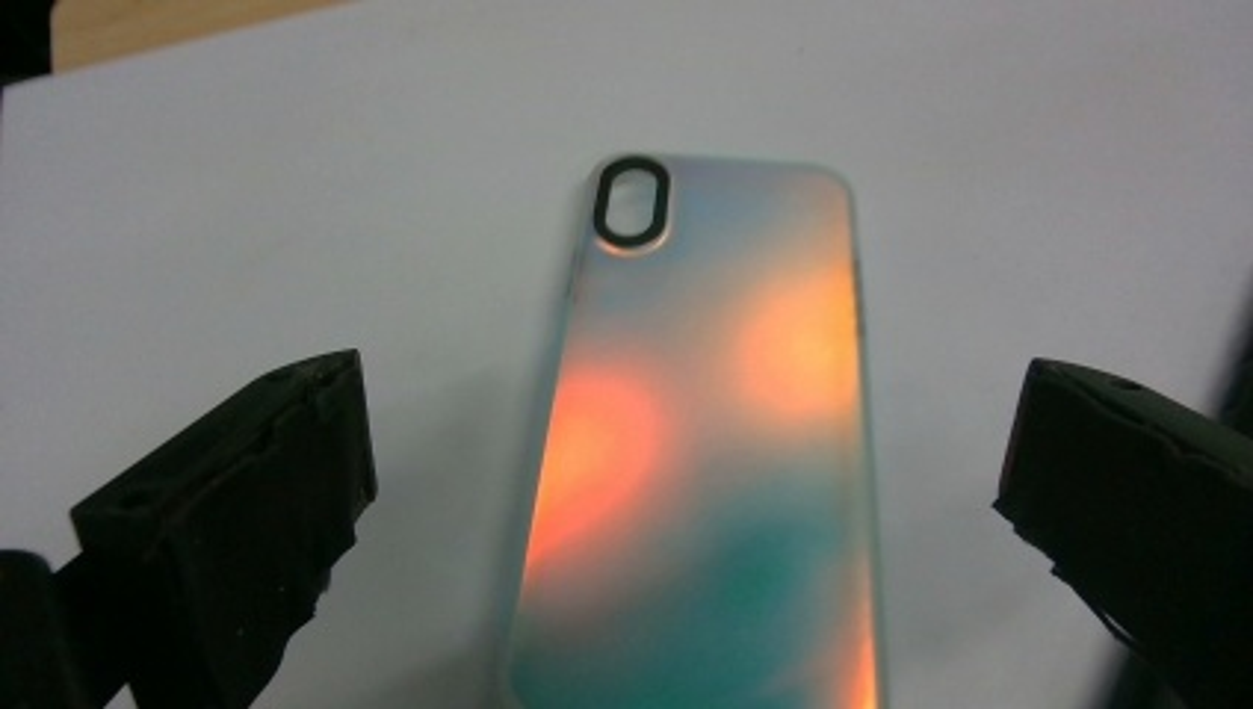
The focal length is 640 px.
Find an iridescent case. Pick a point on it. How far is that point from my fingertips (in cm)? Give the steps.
Where the fingertips would meet: at (681, 397), depth ≈ 11.4 cm
Iridescent case: at (698, 604), depth ≈ 13.5 cm
Forward = object depth - fingertip depth = 13.5 - 11.4 = 2.1 cm
Right of the fingertips ≈ 0.6 cm
Down from the fingertips ≈ 4.5 cm
Straight-line distance = √(forward² + right² + down²) = √(2.1² + 0.6² + 4.5²) = 5.0 cm
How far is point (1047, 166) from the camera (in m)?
0.19
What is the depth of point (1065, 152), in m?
0.20
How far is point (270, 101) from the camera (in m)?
0.21
